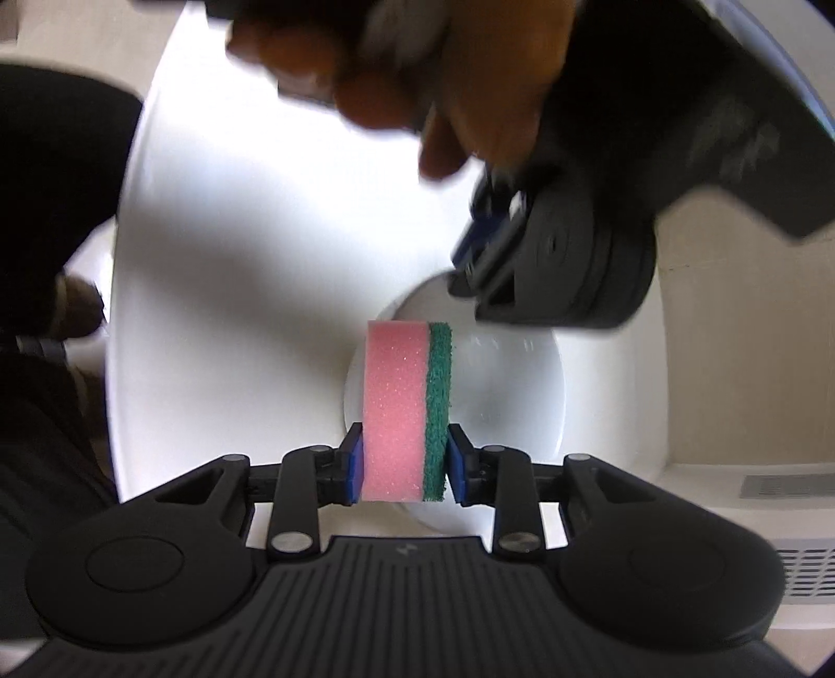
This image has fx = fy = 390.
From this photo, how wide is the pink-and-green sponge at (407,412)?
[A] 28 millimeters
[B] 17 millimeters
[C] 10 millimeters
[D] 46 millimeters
A
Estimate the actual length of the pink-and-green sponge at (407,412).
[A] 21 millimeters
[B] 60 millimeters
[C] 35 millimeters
B
